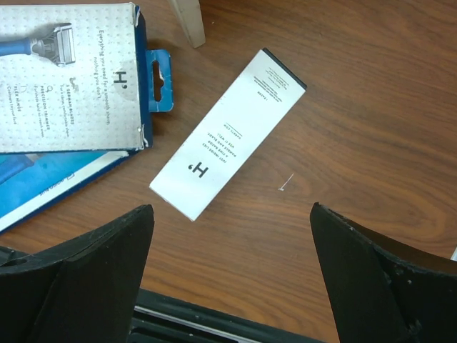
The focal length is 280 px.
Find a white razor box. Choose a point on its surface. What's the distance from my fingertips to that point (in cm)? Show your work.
Where the fingertips would meet: at (231, 209), depth ≈ 14.9 cm
White razor box: at (262, 94), depth ≈ 25.8 cm
Ahead = object depth - fingertip depth = 25.8 - 14.9 = 10.9 cm
Right of the fingertips ≈ 2.7 cm
Down from the fingertips ≈ -9.2 cm
Total distance = √(ahead² + right² + down²) = √(10.9² + 2.7² + (-9.2)²) = 14.5 cm
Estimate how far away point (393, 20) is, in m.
0.284
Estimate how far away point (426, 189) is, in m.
0.321
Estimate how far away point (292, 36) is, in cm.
28.2
